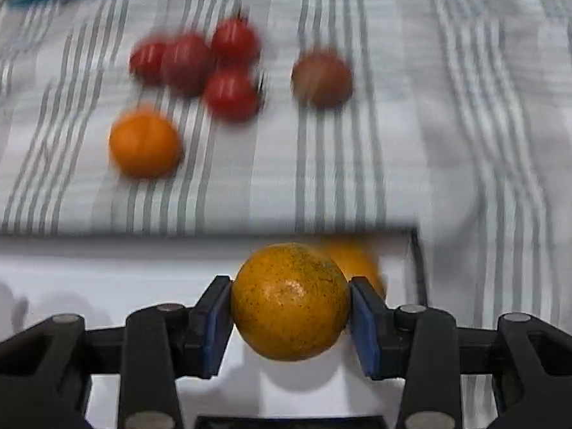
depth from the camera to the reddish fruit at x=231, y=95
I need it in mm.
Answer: Roughly 288 mm.
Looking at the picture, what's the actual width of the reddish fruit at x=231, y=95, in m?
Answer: Roughly 0.036 m.
